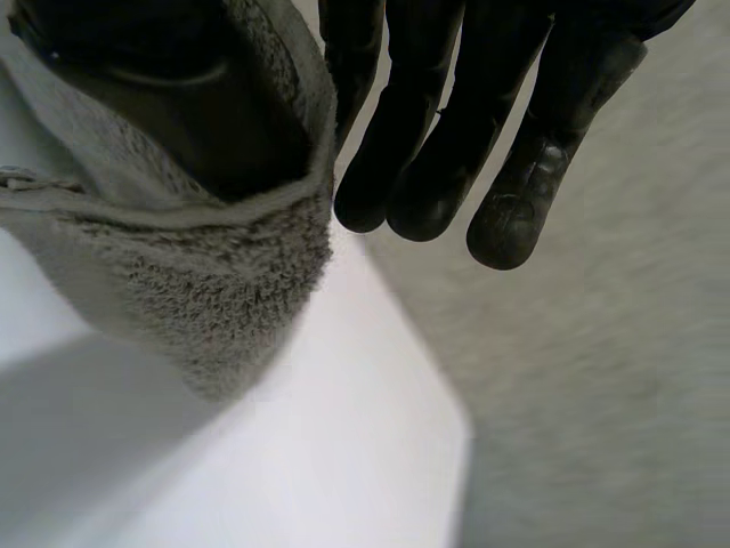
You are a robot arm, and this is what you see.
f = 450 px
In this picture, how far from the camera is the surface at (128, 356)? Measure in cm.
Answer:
Somewhere near 29.1 cm.
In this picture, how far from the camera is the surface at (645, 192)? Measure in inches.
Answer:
Roughly 23.8 in.
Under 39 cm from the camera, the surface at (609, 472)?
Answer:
No
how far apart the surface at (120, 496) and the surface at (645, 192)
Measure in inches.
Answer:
I get 26.4 in.
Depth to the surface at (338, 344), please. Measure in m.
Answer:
Approximately 0.524 m.
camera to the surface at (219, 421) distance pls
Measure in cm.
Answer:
32.9 cm from the camera.
